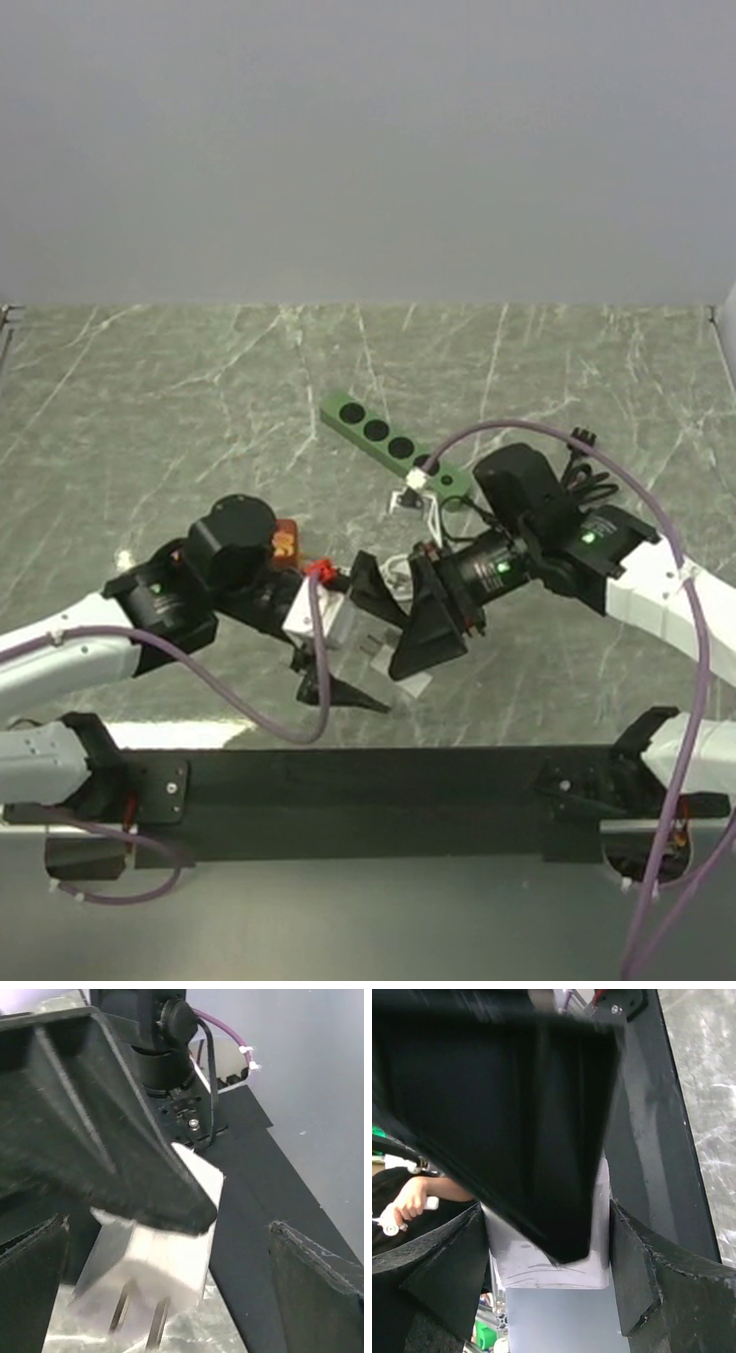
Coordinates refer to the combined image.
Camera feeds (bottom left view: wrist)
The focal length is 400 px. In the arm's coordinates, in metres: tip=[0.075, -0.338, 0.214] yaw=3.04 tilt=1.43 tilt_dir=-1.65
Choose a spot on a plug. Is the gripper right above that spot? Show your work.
Plug: pixel (152, 1259)
Spot straight below the gripper: (167, 1229)
Offset right in the picture ≈ 0.000 m
Offset up in the picture ≈ -0.021 m
Picture right, in the arm's axes = (cos(yaw), sin(yaw)) = (cos(3.04), sin(3.04)) = (-0.995, 0.101)
Picture up, in the arm's axes = (-sin(yaw), cos(yaw)) = (-0.101, -0.995)
Move = offset right * picture right + offset up * picture up = 0.000 * (-0.995, 0.101) + (-0.021) * (-0.101, -0.995) = (0.002, 0.021) m
Goal = tip + move = (0.075, -0.338) + (0.002, 0.021) = (0.077, -0.317) m
Length of the move = sqrt(0.002^2 + 0.021^2) = 0.021 m
Lined up (within 0.02 m)? 0.021 >= 0.02, so no
